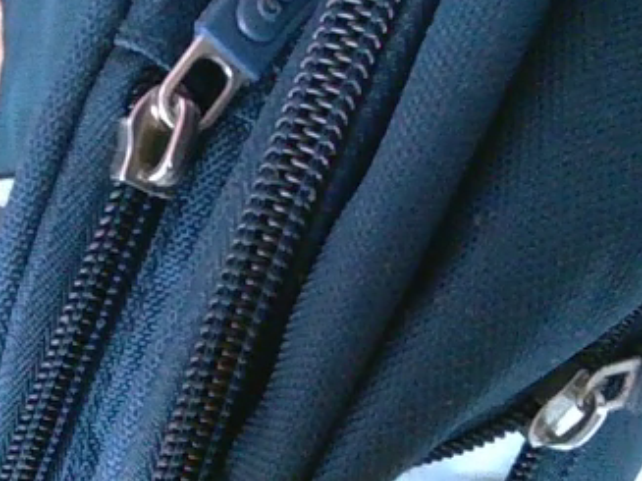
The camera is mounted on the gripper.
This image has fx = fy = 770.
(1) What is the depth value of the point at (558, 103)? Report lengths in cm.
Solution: 8.2
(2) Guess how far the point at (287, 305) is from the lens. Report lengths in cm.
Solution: 8.3
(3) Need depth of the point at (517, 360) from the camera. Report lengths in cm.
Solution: 8.4
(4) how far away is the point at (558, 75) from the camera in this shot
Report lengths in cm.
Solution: 8.2
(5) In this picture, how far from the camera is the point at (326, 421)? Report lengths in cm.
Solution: 7.9
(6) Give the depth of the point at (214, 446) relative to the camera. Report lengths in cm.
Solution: 8.4
